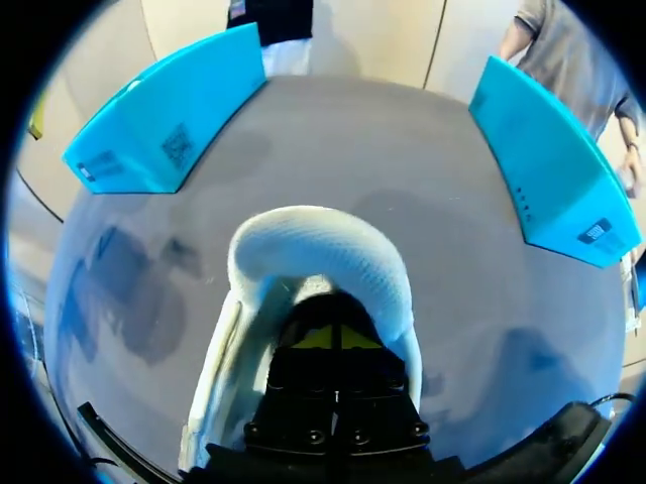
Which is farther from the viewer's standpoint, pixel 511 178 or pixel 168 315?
pixel 511 178

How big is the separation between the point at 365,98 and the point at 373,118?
0.067 metres

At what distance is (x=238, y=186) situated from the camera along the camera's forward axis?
19.3 centimetres

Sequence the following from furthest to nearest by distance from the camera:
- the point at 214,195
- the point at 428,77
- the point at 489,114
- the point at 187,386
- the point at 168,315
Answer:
the point at 428,77 → the point at 489,114 → the point at 214,195 → the point at 168,315 → the point at 187,386

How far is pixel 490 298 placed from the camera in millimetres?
150

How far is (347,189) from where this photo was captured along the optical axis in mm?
191

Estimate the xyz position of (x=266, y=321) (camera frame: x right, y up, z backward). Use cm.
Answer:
(-4.7, -4.9, -13.2)

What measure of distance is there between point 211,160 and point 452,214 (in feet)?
0.912

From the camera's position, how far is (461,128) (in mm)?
256

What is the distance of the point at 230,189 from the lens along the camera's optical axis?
0.629ft

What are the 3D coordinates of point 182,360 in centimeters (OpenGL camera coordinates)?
(-12.9, -9.4, -12.3)

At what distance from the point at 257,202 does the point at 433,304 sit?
0.575ft

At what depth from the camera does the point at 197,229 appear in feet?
0.566

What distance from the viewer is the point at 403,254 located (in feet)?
0.545

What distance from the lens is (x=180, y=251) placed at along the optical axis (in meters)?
0.163

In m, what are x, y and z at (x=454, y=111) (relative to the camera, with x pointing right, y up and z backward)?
(0.211, 0.246, -0.281)

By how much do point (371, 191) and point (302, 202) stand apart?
6.5 centimetres

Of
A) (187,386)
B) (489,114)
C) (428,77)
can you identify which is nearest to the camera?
(187,386)

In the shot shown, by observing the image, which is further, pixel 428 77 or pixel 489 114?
pixel 428 77

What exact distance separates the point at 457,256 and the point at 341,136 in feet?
0.595

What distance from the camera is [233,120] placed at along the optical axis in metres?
0.249

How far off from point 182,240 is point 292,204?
0.383 ft
